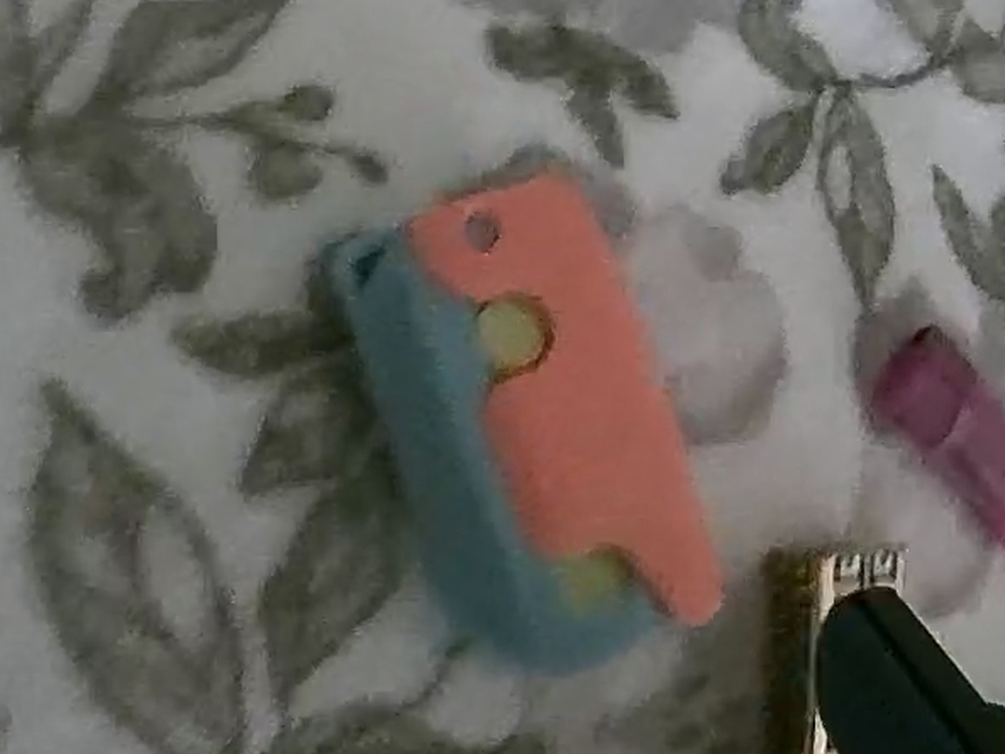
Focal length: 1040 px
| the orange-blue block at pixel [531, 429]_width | 41 millimeters. |
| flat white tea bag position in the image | Not in frame. |
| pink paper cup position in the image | No pink paper cup in this image. |
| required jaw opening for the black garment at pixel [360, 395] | Not in frame. |
